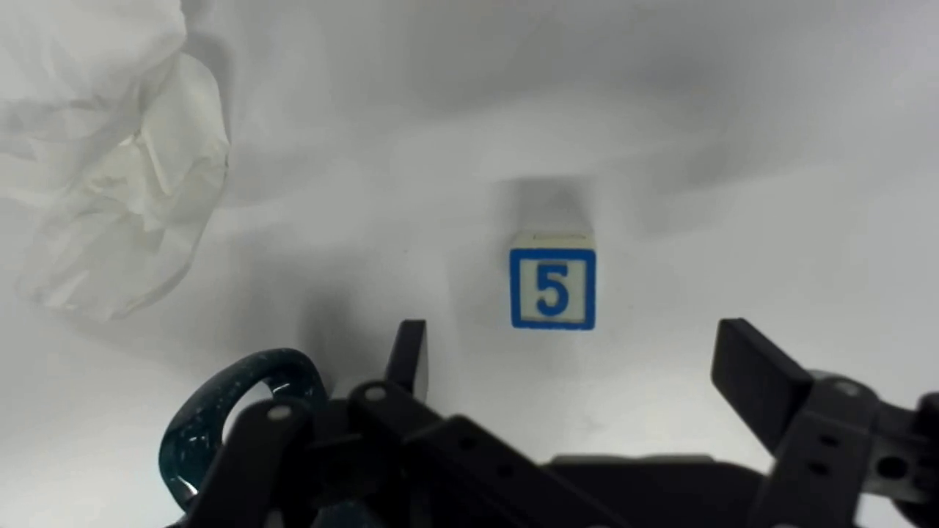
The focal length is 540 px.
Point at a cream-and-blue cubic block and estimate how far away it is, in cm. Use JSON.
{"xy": [552, 257], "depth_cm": 18.2}
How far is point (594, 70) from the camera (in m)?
0.193
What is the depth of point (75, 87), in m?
0.222
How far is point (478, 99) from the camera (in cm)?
20.5
